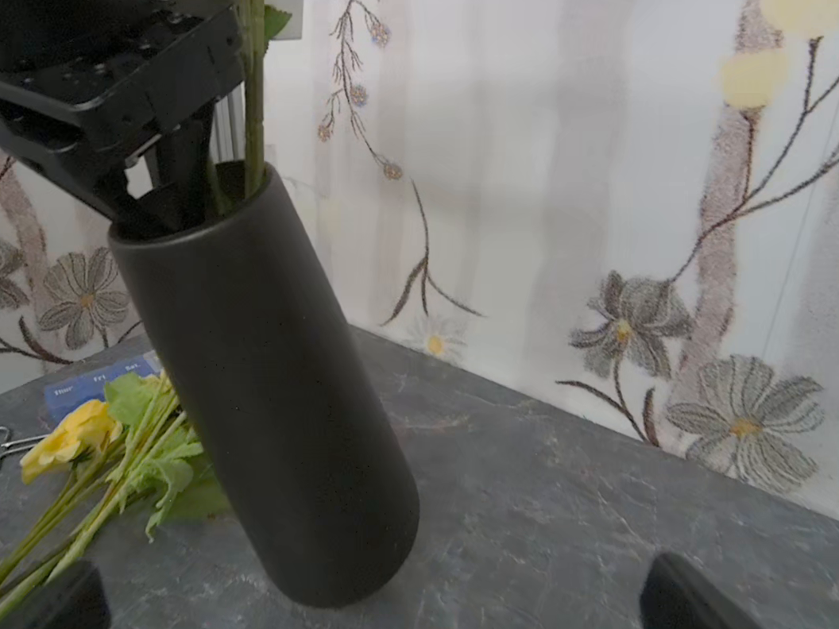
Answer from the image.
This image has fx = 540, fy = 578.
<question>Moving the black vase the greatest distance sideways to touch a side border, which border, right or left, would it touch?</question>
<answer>right</answer>
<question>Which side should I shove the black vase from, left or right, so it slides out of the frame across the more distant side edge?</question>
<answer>left</answer>
